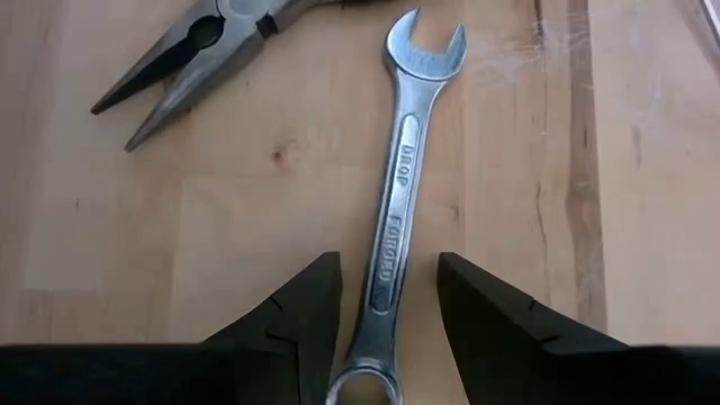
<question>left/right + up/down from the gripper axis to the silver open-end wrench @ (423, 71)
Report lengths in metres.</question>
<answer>Aligning the claw with the silver open-end wrench @ (423, 71) in gripper coordinates takes 0.007 m to the right and 0.056 m up.</answer>
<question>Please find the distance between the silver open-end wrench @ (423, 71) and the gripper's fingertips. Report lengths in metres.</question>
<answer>The separation between the fingertips and the silver open-end wrench measures 0.058 m.</answer>
